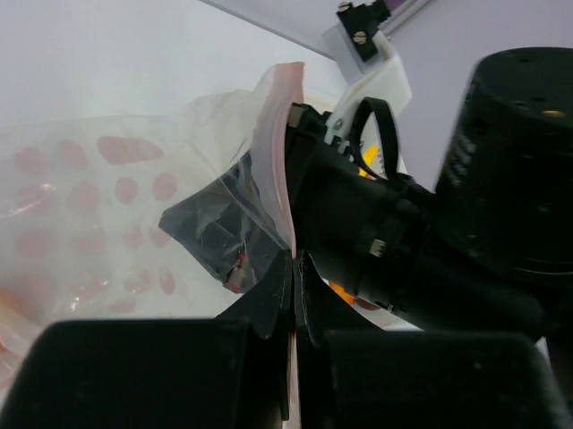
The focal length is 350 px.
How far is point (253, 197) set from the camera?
0.565ft

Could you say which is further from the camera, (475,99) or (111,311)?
(111,311)

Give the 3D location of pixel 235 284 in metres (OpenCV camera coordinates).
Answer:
(-0.027, 0.034, 0.170)

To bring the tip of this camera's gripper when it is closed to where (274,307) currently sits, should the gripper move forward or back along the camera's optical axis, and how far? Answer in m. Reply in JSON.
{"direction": "back", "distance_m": 0.063}

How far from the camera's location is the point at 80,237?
32.7 cm

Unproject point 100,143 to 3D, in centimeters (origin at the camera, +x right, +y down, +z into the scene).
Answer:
(-20.7, -7.8, 37.8)

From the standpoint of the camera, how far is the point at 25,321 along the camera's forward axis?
11.01 inches

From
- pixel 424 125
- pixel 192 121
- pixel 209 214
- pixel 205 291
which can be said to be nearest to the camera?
pixel 209 214

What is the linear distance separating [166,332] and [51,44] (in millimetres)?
473

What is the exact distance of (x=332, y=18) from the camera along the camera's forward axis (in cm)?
69.6

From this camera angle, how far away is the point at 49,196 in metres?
0.323

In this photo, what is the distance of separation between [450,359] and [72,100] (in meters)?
0.447

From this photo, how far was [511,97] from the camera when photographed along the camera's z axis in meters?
0.092

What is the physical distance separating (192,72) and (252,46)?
16.7cm

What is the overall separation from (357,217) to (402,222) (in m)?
0.019

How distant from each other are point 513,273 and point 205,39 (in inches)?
21.93

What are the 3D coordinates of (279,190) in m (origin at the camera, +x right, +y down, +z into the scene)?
(-0.005, -0.011, 0.157)

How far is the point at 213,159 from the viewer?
0.470 m

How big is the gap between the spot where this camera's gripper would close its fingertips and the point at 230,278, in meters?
0.041

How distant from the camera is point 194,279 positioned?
0.397 metres

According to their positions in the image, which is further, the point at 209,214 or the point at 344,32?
the point at 209,214

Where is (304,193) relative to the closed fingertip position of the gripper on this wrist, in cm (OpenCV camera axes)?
(0.6, -2.9, 1.6)

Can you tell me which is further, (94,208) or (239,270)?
(94,208)

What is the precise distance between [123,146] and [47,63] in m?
0.112

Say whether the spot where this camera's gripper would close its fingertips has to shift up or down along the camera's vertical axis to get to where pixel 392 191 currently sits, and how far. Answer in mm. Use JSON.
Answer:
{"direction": "up", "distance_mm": 30}

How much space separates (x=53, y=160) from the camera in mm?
340

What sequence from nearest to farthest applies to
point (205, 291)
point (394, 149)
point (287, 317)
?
point (287, 317) → point (394, 149) → point (205, 291)
